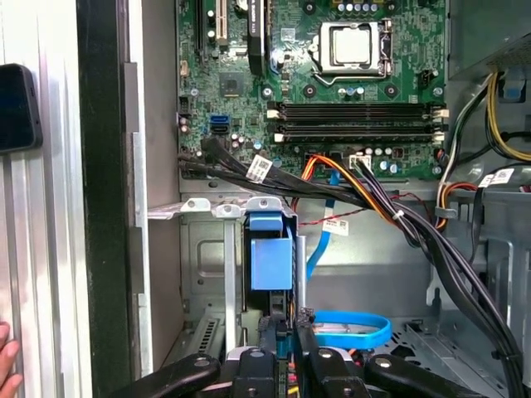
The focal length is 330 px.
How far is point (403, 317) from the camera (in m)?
0.33
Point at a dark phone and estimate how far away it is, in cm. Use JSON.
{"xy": [21, 133], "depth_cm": 30.2}
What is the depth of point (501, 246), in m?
0.29
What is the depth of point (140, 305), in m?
0.16
